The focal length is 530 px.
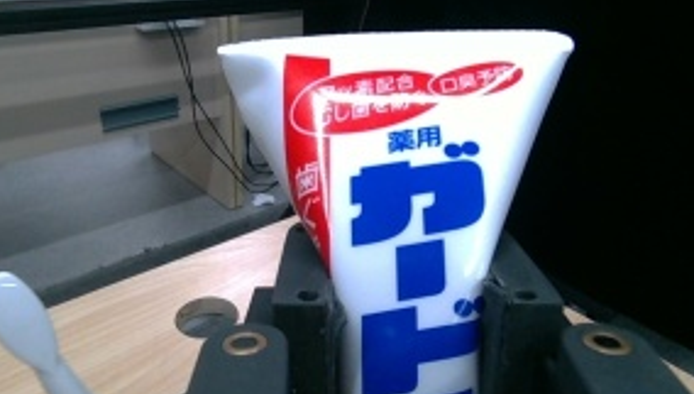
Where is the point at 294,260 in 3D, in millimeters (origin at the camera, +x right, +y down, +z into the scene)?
(-9, 11, 88)

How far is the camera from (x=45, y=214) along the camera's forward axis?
1662 mm

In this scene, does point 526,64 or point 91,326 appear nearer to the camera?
point 526,64

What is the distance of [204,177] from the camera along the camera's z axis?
1.84 metres

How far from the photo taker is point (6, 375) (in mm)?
347

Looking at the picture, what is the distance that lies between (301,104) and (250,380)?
4.2 cm

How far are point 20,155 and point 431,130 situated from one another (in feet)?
4.70

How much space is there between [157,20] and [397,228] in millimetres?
1084

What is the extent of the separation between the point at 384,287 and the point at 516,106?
35 millimetres

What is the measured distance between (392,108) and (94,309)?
0.40m

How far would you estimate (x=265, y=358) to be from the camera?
67 mm

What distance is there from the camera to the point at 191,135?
70.84 inches

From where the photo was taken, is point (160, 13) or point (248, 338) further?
point (160, 13)

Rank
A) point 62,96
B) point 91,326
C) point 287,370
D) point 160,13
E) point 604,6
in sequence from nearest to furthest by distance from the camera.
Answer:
1. point 287,370
2. point 91,326
3. point 604,6
4. point 160,13
5. point 62,96

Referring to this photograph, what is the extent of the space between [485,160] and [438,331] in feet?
0.09

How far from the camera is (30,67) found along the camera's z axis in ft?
3.95

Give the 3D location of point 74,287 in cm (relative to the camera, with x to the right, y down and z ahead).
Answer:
(-72.1, 23.9, 137.4)

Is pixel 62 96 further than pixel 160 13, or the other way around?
pixel 62 96

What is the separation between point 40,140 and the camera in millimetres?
1284

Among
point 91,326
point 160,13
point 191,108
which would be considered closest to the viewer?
point 91,326

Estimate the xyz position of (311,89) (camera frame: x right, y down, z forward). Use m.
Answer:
(-0.005, -0.016, 0.082)

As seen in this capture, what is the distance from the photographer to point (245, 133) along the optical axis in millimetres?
1690

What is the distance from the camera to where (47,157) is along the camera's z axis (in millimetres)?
2022
